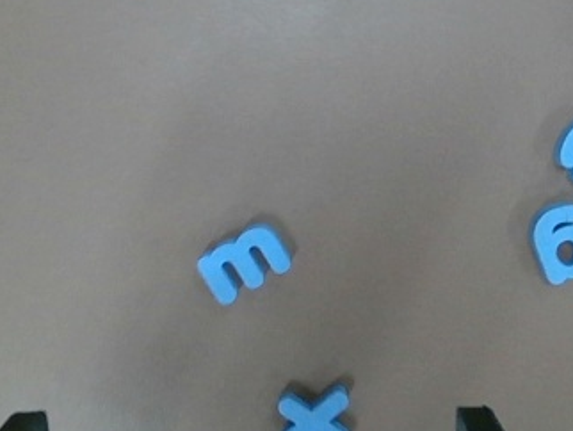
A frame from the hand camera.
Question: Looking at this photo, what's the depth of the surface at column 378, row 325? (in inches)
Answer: about 12.3 in

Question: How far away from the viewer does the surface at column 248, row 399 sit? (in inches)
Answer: about 12.6 in

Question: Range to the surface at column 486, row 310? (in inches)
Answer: about 12.1 in

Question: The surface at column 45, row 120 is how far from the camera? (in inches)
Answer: about 11.6 in

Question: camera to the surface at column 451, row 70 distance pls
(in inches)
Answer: about 11.2 in

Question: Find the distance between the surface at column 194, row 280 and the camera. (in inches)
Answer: about 12.2 in

